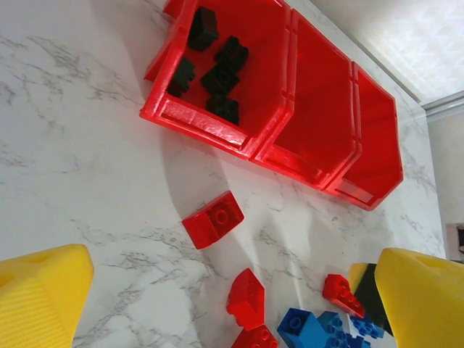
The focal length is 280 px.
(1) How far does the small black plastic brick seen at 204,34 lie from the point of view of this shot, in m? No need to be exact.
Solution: 0.30 metres
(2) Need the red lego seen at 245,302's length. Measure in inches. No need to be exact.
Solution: 2 inches
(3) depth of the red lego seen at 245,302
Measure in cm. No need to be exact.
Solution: 26 centimetres
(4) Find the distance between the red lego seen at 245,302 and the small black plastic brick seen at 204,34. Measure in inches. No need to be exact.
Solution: 11 inches
